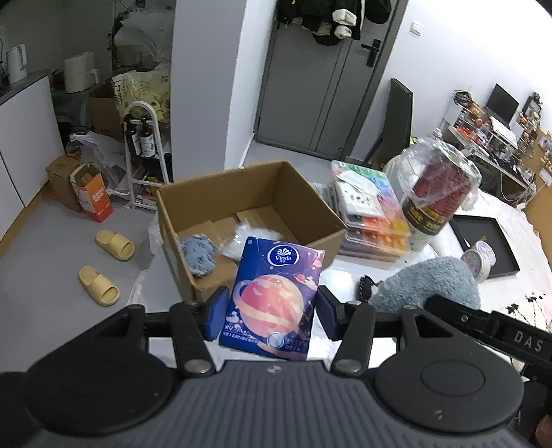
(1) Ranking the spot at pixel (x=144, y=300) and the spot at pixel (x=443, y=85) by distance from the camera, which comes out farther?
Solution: the spot at pixel (x=443, y=85)
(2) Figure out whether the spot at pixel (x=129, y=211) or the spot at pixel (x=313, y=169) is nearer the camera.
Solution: the spot at pixel (x=129, y=211)
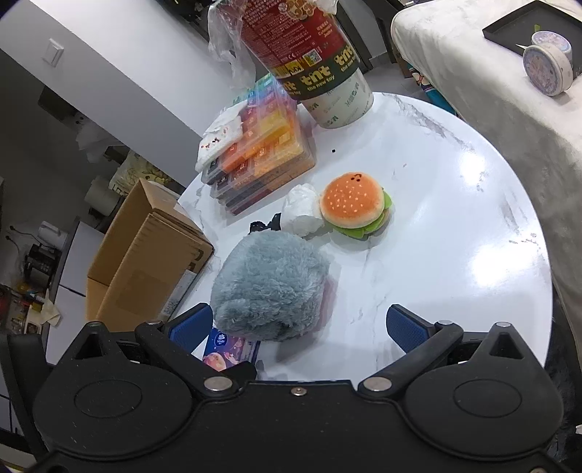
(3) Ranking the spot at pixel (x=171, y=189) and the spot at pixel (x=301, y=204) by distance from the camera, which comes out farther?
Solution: the spot at pixel (x=171, y=189)
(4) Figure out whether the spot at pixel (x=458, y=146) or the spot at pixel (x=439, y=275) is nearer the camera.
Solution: the spot at pixel (x=439, y=275)
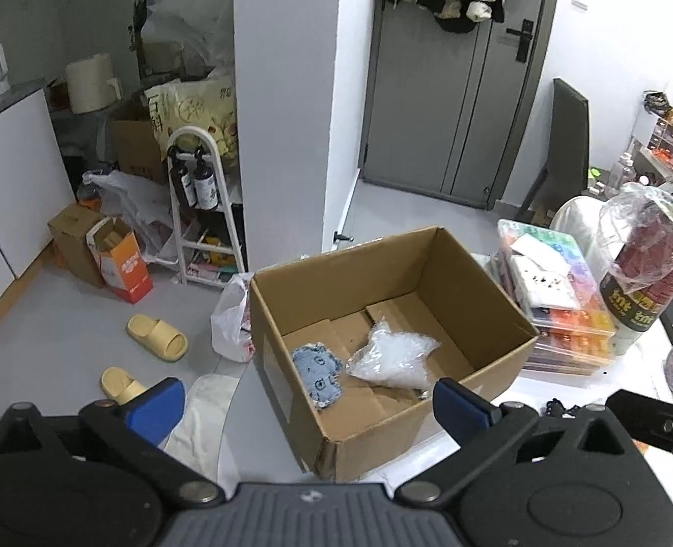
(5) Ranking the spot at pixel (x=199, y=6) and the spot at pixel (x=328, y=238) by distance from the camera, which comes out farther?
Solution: the spot at pixel (x=328, y=238)
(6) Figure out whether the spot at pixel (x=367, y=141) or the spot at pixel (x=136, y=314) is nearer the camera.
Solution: the spot at pixel (x=136, y=314)
